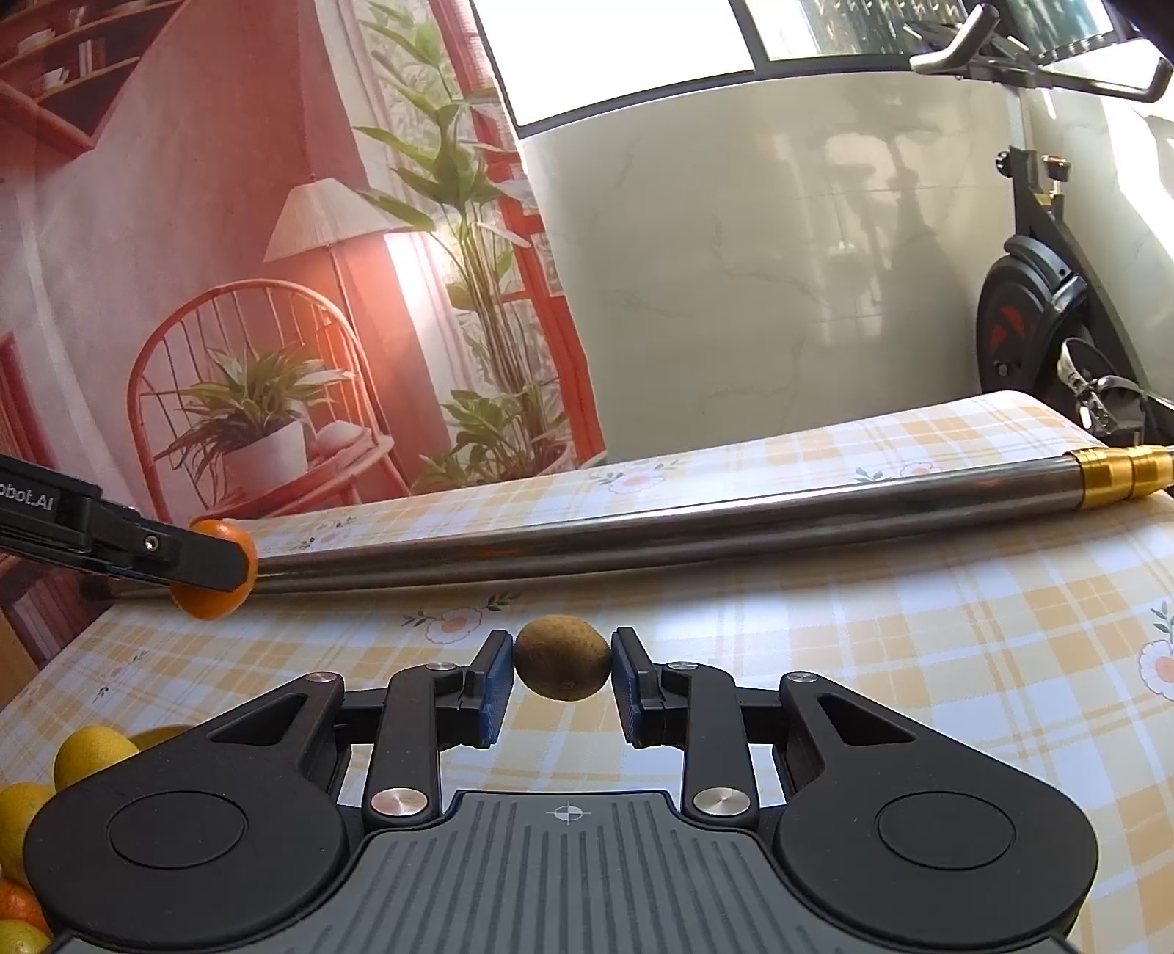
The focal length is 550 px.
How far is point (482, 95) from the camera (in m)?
0.896
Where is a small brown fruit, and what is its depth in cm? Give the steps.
Pixel: (560, 654)
Endpoints: (562, 616), (562, 700)
Apparent size = 700 - 616 = 84 px
Actual size: about 2.2 cm
Depth = focal length * actual size / apparent size = 550 * 2.2 / 84 = 14.4 cm
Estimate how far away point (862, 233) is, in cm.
100.8
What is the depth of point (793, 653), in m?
0.186
